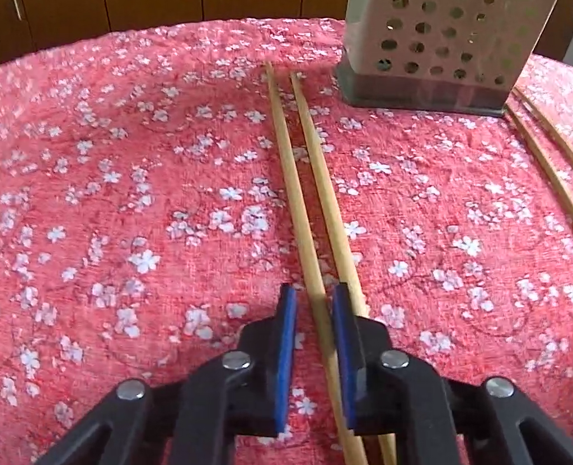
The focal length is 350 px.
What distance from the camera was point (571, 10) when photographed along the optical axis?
1.03 meters

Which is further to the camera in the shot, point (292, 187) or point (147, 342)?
point (292, 187)

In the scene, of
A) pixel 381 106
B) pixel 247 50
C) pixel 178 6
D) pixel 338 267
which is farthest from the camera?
pixel 178 6

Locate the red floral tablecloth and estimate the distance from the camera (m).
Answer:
[92,210], 0.155 m

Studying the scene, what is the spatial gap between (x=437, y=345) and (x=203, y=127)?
6.59 inches

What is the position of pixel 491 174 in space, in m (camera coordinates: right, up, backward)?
(0.121, 0.034, -0.176)

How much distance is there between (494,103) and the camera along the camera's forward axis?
0.680ft

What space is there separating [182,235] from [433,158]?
14.1 cm

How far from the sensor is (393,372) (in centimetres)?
7.3

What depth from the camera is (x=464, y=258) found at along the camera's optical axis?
144mm

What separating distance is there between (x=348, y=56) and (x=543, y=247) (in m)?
0.17

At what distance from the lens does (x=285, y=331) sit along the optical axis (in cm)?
9.5

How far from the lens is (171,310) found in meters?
0.13

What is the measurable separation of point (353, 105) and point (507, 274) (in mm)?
138

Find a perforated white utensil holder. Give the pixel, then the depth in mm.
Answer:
(456, 9), 147 mm

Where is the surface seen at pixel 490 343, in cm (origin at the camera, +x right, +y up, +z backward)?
(8.3, -4.8, -12.0)

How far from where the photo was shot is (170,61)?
23.9 centimetres

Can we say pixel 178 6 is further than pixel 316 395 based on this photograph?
Yes

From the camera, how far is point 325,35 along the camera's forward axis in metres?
0.27
